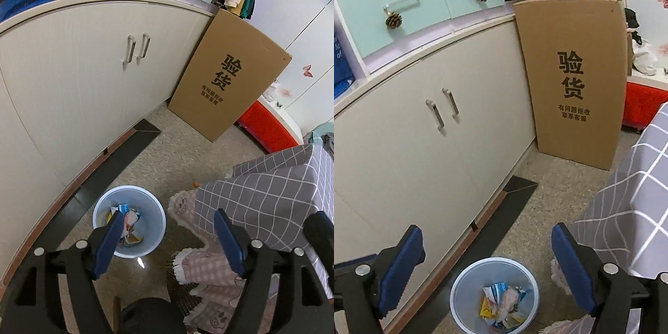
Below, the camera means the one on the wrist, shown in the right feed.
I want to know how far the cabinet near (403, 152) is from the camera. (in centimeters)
approximately 54.6 cm
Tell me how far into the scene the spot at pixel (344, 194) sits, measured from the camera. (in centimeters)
approximately 41.6 cm
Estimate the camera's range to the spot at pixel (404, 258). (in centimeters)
approximately 8.4 cm
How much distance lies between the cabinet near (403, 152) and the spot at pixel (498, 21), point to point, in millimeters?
approximately 623 mm
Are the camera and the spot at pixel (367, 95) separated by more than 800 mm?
no
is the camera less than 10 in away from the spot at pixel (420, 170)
no
